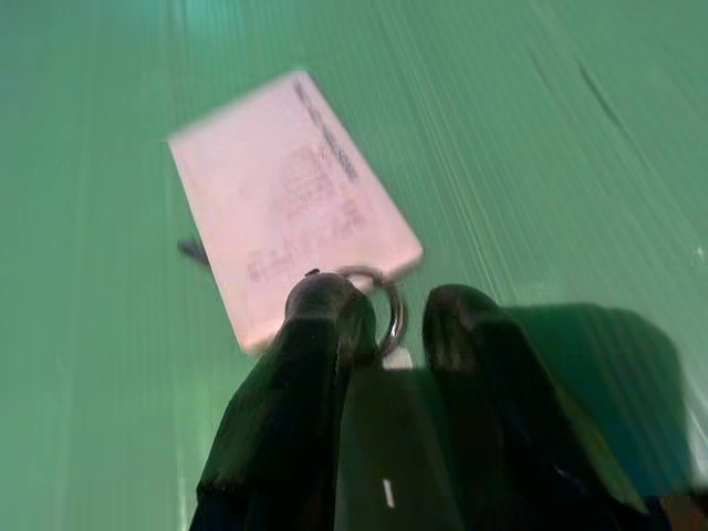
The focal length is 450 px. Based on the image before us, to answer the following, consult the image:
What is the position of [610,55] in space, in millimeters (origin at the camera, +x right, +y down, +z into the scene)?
(75, -63, 133)

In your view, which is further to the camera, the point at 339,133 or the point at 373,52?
the point at 373,52

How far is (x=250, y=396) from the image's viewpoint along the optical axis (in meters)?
0.071

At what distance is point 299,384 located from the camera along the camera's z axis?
0.068 meters

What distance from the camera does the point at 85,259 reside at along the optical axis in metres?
0.156

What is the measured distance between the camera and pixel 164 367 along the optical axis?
0.132 meters

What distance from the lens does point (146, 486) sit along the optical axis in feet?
0.397

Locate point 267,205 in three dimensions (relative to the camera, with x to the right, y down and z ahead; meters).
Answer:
(-0.026, -0.018, 0.129)

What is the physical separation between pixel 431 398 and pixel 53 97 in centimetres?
20.5

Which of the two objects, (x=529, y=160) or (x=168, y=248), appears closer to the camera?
(x=529, y=160)

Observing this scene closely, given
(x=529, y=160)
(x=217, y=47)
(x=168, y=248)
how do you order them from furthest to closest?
1. (x=217, y=47)
2. (x=168, y=248)
3. (x=529, y=160)

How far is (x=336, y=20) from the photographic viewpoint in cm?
16.6

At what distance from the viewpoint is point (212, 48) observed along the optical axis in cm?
17.9

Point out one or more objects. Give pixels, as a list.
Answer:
- metal key ring (383, 305)

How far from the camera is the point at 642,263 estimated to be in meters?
0.111

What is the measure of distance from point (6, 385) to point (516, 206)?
0.168 metres

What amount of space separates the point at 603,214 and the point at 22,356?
0.183 meters

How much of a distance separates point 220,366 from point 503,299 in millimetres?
80
